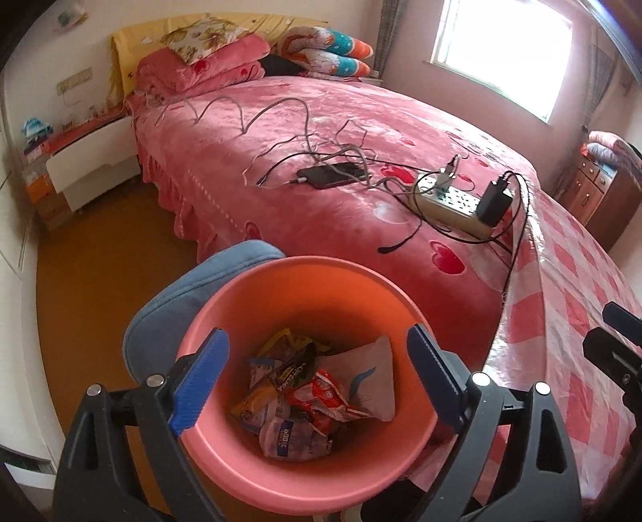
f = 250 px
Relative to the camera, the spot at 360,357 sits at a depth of 25.9 centimeters.
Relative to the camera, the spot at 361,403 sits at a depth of 22.2 centimeters.
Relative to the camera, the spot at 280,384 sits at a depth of 26.9 centimeters.
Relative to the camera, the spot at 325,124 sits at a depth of 64.0 centimeters.
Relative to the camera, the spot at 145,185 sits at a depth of 111.3 centimeters.
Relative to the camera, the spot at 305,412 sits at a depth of 24.8 centimeters.
